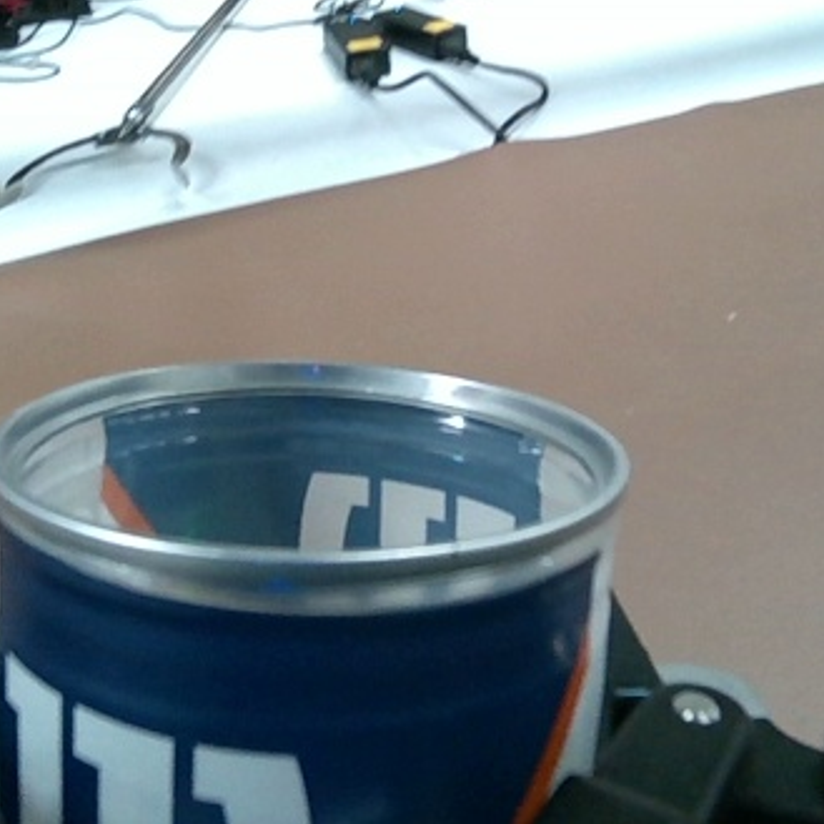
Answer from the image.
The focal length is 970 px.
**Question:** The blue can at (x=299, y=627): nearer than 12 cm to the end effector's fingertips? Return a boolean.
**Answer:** true

